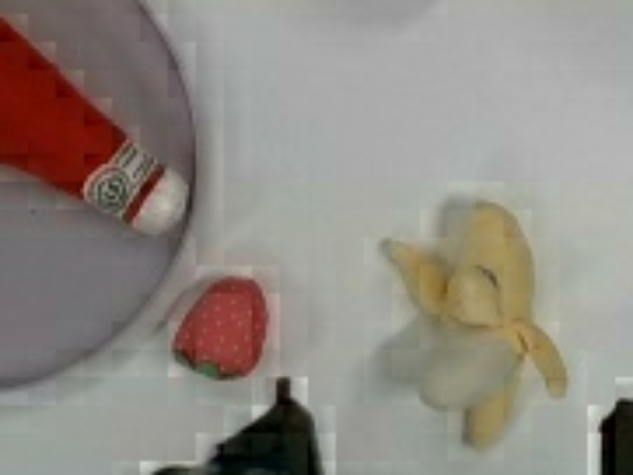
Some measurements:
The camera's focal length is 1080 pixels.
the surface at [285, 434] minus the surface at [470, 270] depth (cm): -41.6
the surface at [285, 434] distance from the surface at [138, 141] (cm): 42.5
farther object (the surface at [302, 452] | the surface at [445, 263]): surface at [445, 263]
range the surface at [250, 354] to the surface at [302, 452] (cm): 41.0
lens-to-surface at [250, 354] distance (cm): 54.7
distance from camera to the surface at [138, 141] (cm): 55.5
